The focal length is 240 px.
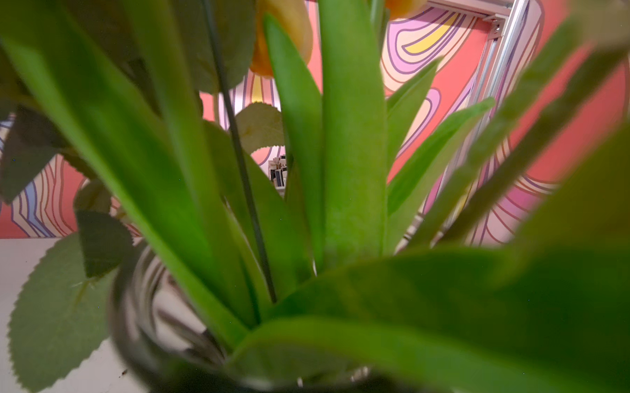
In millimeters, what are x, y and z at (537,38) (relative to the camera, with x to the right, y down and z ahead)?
(386, -257, 435)

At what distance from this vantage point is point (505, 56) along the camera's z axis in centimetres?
47.9

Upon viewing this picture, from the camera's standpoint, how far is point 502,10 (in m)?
0.46

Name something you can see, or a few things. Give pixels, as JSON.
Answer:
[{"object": "glass vase", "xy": [133, 316]}]

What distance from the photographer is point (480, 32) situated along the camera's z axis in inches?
19.19

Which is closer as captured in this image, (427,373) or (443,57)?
(427,373)

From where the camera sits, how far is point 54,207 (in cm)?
41.0

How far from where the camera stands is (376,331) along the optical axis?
0.06 metres

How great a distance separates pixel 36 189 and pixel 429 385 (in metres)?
0.63

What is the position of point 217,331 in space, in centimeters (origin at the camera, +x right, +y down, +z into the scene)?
(-2.8, 3.7, 6.6)

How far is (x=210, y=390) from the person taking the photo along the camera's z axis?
2.43 inches

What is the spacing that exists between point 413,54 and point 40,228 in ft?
2.56

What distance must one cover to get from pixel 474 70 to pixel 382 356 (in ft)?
2.04

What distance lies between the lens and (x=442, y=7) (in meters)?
0.45

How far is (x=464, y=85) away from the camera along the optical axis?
52.0 cm
